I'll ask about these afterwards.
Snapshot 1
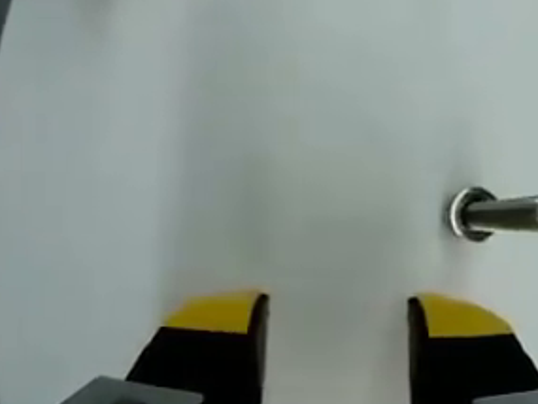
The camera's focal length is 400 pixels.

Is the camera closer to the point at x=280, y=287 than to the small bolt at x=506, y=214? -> no
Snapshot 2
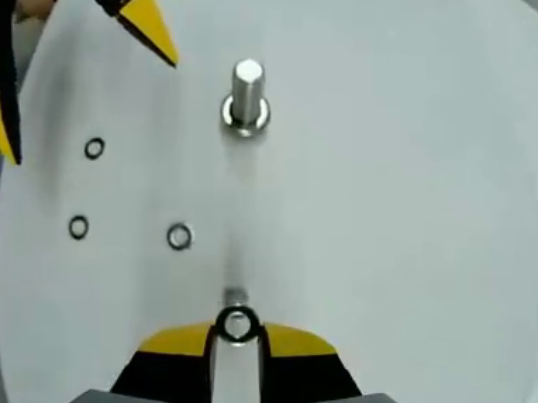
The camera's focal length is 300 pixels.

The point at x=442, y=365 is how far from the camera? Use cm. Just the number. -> 20.2
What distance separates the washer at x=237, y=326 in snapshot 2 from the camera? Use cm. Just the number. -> 12.8
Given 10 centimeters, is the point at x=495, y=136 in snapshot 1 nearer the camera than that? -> no
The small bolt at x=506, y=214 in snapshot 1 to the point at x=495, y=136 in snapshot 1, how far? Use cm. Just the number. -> 5.1
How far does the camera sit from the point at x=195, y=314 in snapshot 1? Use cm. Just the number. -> 10.0
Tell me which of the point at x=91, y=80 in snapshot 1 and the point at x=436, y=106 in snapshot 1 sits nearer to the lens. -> point at x=436, y=106 in snapshot 1
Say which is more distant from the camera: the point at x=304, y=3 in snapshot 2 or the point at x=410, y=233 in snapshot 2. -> point at x=304, y=3 in snapshot 2
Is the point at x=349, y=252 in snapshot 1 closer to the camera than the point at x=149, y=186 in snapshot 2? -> yes
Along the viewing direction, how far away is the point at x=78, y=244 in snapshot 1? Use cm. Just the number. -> 15.7
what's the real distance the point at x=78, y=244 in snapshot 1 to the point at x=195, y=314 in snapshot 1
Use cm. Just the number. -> 8.4
